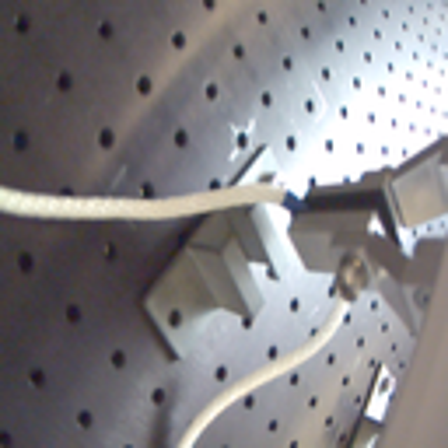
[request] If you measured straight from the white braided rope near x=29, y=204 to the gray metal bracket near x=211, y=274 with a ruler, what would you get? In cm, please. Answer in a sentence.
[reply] From the white braided rope near x=29, y=204 to the gray metal bracket near x=211, y=274 it is 7.9 cm.
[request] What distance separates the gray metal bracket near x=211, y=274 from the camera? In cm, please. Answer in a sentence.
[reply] The gray metal bracket near x=211, y=274 is at a depth of 15.9 cm.
